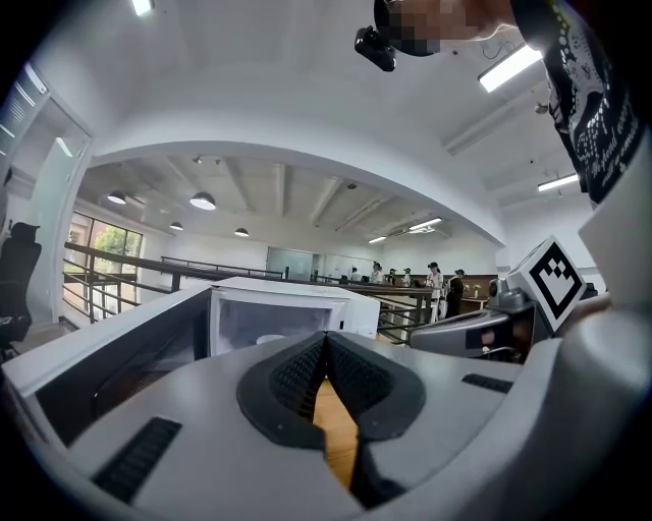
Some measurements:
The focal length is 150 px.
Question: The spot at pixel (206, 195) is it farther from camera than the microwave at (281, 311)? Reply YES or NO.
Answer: YES

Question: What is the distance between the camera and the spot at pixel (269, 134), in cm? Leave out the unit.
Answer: 114.9

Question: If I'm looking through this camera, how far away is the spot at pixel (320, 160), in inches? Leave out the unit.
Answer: 51.6

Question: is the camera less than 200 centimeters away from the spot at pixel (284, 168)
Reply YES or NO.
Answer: NO

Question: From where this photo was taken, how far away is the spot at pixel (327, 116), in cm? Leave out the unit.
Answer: 135.6

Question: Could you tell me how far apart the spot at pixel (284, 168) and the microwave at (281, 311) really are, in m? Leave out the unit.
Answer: 3.641

